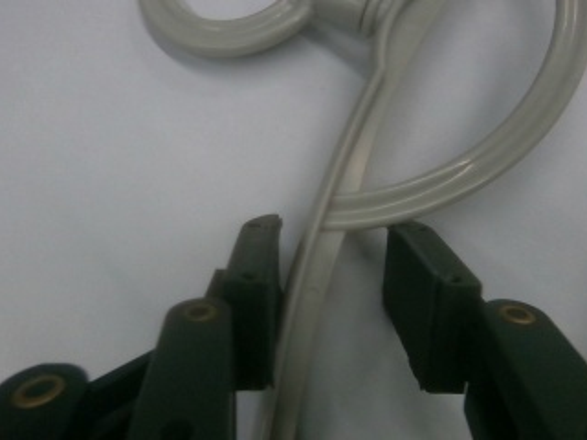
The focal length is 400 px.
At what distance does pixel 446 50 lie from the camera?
0.413 feet

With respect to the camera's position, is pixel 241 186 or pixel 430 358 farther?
pixel 241 186

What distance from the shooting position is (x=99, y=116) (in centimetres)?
12.6

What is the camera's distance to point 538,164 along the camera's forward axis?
0.12m

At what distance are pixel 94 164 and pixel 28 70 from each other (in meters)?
0.04

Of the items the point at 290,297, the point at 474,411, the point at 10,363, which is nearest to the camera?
the point at 474,411

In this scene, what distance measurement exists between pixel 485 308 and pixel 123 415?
0.06 meters

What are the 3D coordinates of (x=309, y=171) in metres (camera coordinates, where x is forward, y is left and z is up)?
(0.119, -0.005, 0.015)

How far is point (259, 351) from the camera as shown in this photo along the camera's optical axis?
7.1 centimetres

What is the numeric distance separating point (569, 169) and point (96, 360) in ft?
0.48

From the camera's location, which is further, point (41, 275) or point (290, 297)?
point (41, 275)

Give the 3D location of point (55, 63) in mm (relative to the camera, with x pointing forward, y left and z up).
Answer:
(130, 78, 51)

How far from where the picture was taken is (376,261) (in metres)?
0.11

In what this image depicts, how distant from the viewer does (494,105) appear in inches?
4.79

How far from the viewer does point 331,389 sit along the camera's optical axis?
0.350ft

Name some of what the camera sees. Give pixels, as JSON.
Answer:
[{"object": "hanger", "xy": [459, 173]}]

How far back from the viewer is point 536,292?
110 mm

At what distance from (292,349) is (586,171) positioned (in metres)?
0.10
